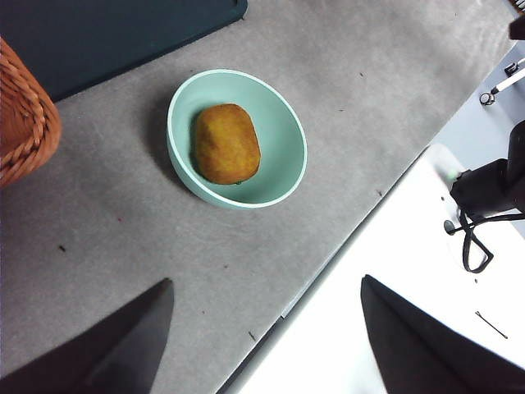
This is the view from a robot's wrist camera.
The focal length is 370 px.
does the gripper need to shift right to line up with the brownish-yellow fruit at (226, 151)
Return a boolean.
False

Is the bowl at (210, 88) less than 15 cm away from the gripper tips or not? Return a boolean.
False

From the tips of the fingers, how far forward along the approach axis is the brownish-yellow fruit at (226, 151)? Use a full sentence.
The approach-axis offset between the TCP and the brownish-yellow fruit at (226, 151) is 7.4 in.

